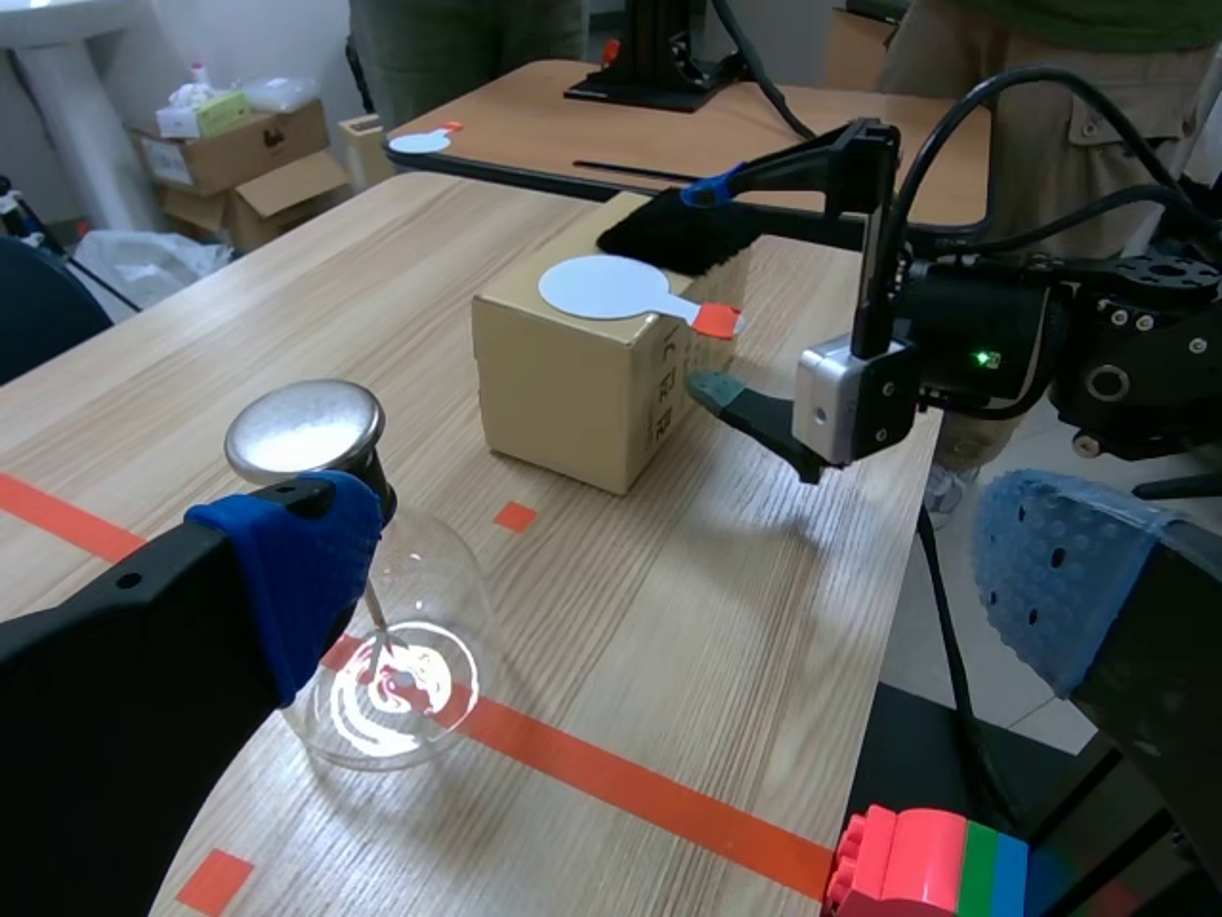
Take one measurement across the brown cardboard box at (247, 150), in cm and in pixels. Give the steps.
Physical size: about 49.8 cm
Edge pixels: (145, 167), (328, 138)
Size in pixels = sqrt((328 - 145)^2 + (167 - 138)^2) = 185 px
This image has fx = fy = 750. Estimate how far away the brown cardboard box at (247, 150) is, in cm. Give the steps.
Depth = focal length * physical size / size in pixels = 750 * 49.8 / 185 = 201.9 cm
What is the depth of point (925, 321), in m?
0.326
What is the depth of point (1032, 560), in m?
0.096
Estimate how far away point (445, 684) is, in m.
0.317
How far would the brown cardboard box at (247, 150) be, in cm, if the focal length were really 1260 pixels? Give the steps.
Depth = focal length * physical size / size in pixels = 1260 * 49.8 / 185 = 339.2 cm
